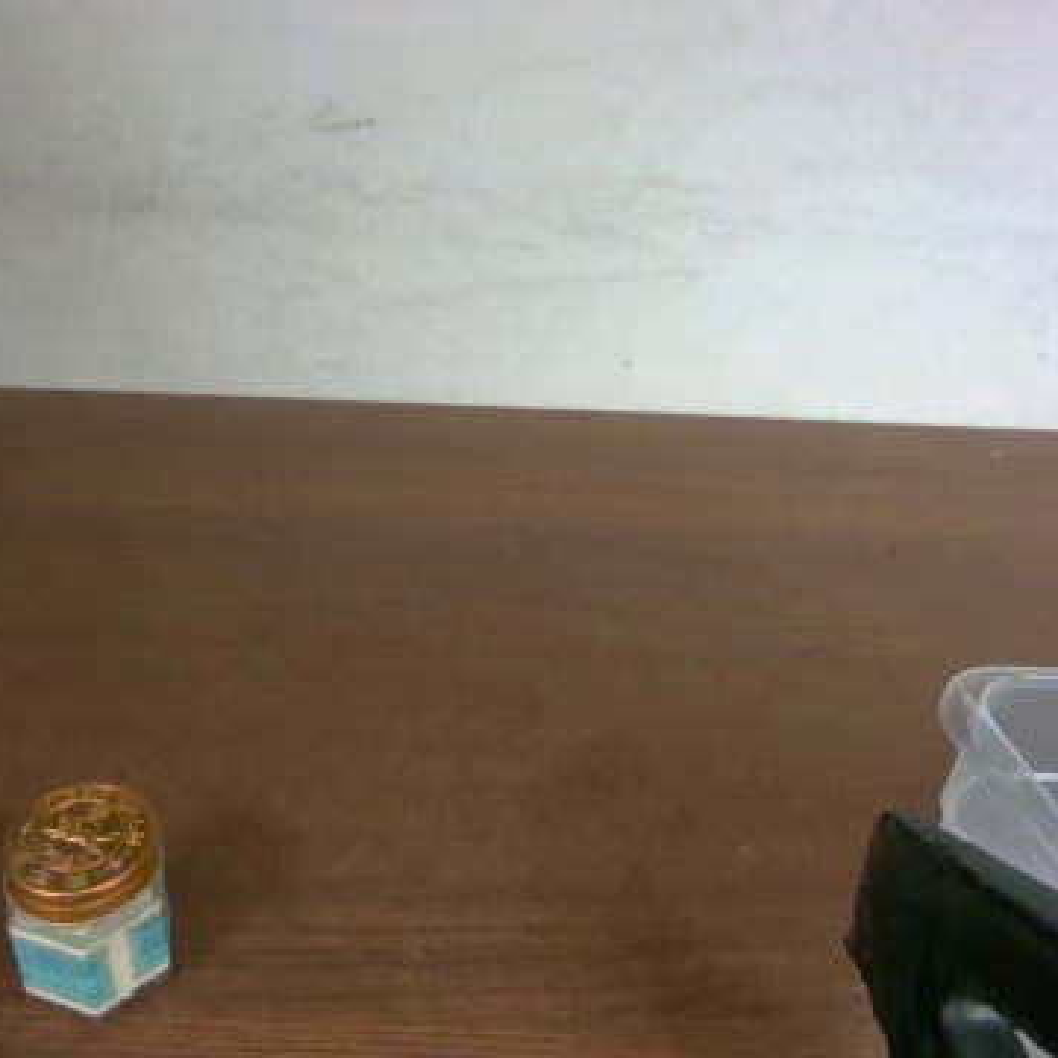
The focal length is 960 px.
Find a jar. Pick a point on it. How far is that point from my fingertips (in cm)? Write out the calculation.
Where the fingertips would meet: pixel (397, 870), depth ≈ 9.5 cm
Jar: pixel (86, 891), depth ≈ 23.0 cm
Forward = object depth - fingertip depth = 23.0 - 9.5 = 13.5 cm
Right of the fingertips ≈ -7.7 cm
Down from the fingertips ≈ 5.3 cm
Total distance = sqrt(forward^2 + right^2 + down^2) = sqrt(13.5^2 + (-7.7)^2 + 5.3^2) = 16.4 cm
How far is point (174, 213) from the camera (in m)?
0.57
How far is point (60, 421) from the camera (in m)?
0.58
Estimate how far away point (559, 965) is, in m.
0.28
